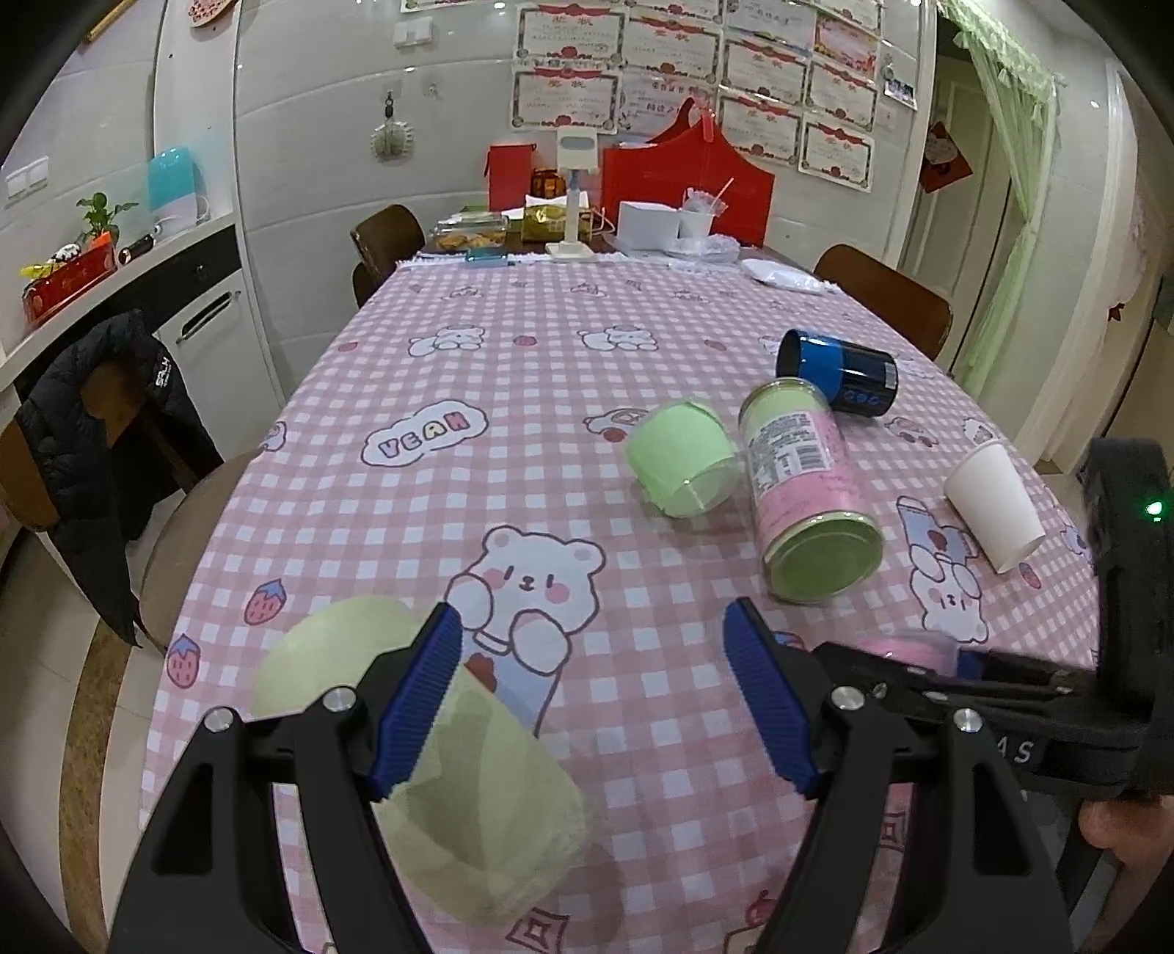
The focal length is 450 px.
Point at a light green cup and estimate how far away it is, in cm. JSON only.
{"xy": [687, 459], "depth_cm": 23.8}
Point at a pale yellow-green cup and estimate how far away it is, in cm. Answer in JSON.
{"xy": [470, 800], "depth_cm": 9.6}
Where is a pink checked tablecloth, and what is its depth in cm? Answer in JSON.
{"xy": [456, 514], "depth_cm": 25.8}
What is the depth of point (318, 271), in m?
1.049
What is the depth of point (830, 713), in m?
0.069
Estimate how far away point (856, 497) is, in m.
0.194
